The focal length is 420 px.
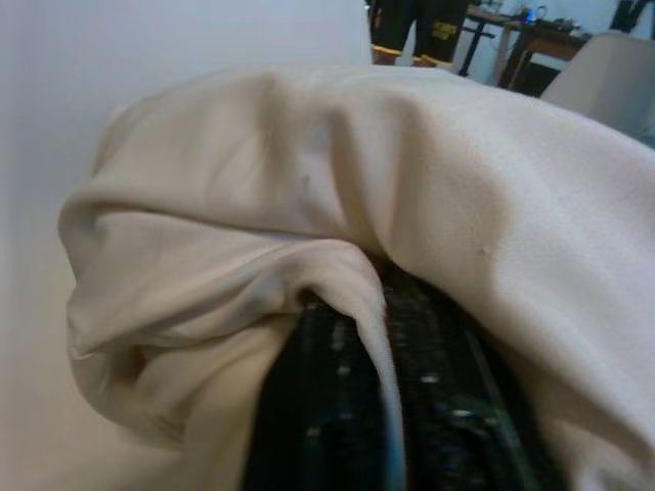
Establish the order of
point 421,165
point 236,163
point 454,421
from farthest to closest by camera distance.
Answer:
point 236,163 → point 421,165 → point 454,421

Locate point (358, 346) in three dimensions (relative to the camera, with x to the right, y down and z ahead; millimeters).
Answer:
(4, 16, 66)

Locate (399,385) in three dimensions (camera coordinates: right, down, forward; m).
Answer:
(0.010, 0.021, 0.063)

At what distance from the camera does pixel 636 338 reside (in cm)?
6.7

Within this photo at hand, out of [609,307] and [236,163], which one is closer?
[609,307]

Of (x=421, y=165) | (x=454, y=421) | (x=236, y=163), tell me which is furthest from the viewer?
(x=236, y=163)

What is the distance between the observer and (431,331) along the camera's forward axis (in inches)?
2.63

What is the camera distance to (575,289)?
0.221 feet

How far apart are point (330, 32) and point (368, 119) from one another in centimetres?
36.1

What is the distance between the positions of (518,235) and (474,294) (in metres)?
0.012

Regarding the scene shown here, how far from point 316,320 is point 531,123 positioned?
2.39 inches

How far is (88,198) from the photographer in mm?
142

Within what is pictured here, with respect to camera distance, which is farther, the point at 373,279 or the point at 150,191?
the point at 150,191

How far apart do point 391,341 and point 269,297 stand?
0.035m

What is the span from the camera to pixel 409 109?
0.284 ft

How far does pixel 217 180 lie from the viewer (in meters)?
0.115

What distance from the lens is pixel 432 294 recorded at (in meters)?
0.075

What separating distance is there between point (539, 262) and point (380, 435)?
3.7cm

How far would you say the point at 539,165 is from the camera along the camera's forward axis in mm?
81

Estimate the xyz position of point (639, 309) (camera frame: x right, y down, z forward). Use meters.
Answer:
(0.051, 0.011, 0.069)

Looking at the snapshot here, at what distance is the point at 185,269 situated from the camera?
0.111m

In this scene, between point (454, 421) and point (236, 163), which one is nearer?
point (454, 421)

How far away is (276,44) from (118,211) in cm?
30.7
